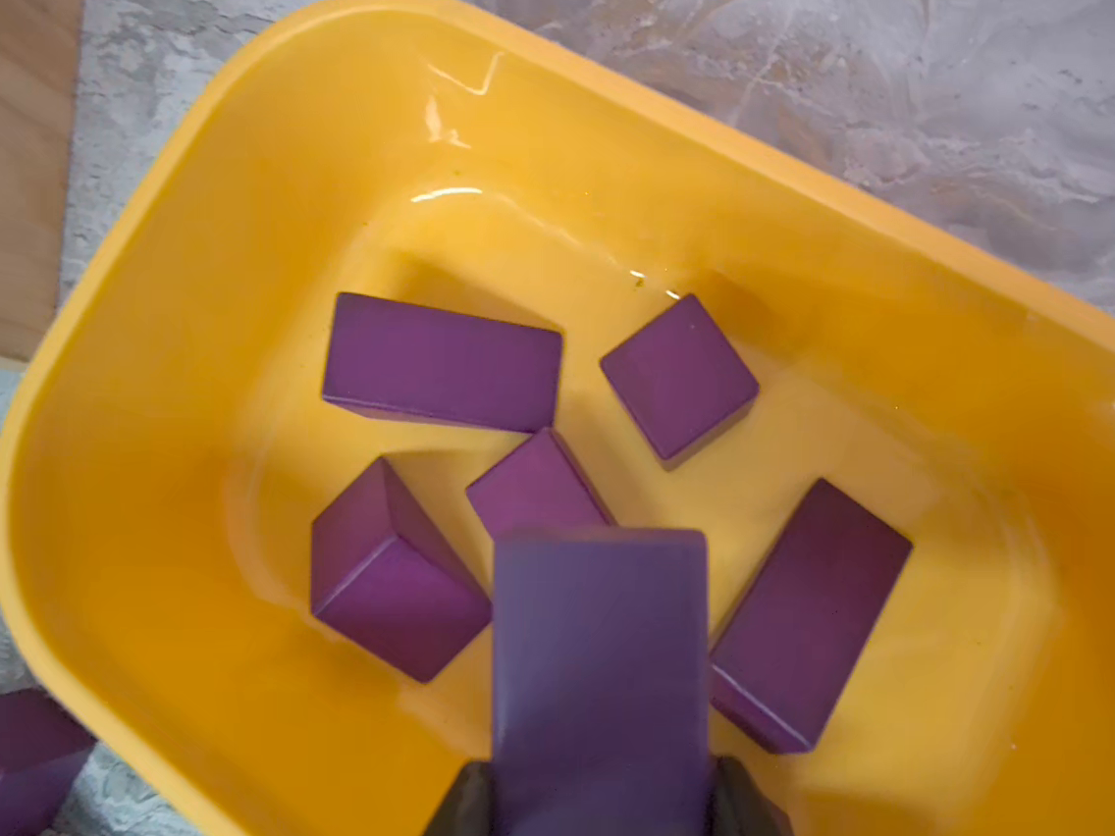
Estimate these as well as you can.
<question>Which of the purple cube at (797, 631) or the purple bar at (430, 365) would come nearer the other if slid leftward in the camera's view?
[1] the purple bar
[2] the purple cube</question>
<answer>2</answer>
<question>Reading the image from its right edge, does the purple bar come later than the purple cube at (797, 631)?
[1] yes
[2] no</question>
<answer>1</answer>
